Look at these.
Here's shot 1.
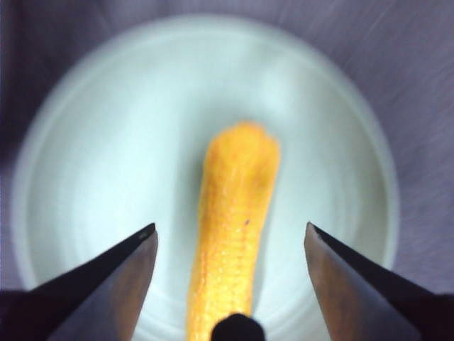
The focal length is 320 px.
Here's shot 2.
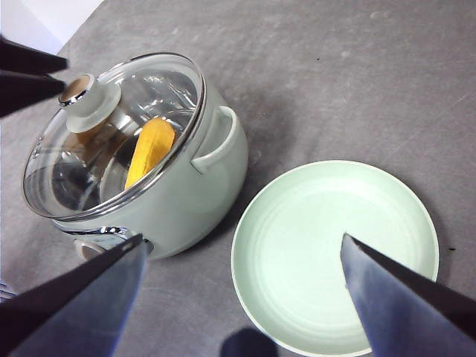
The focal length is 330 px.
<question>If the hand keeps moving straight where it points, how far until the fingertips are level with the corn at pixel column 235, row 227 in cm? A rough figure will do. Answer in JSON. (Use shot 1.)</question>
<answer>{"estimate_cm": 2}</answer>
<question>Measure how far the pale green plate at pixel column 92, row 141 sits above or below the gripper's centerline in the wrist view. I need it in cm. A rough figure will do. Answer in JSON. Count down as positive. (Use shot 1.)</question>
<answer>{"down_cm": -2}</answer>
